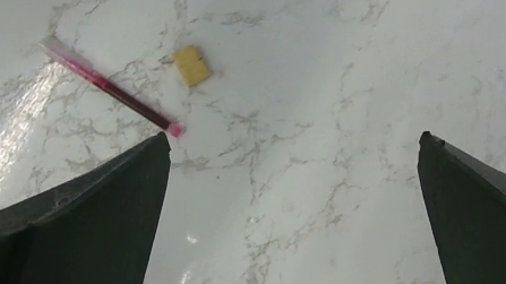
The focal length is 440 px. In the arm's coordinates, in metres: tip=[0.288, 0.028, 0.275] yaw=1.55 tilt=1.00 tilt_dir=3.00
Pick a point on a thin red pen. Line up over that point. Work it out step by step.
Thin red pen: at (52, 45)
Spot straight below the gripper: (239, 143)
Offset right in the picture ≈ -0.163 m
Offset up in the picture ≈ 0.084 m
Picture right, in the arm's axes = (cos(yaw), sin(yaw)) = (cos(1.55), sin(1.55)) = (0.021, 1.000)
Picture up, in the arm's axes = (-sin(yaw), cos(yaw)) = (-1.000, 0.021)
Move = offset right × picture right + offset up × picture up = -0.163 × (0.021, 1.000) + 0.084 × (-1.000, 0.021) = (-0.087, -0.161) m
New position = tip + move = (0.288, 0.028) + (-0.087, -0.161) = (0.201, -0.133) m
Distance to move = √((-0.087)² + (-0.161)²) = 0.183 m
Lined up to begin with (within 0.02 m)? 0.183 ≥ 0.02, so no
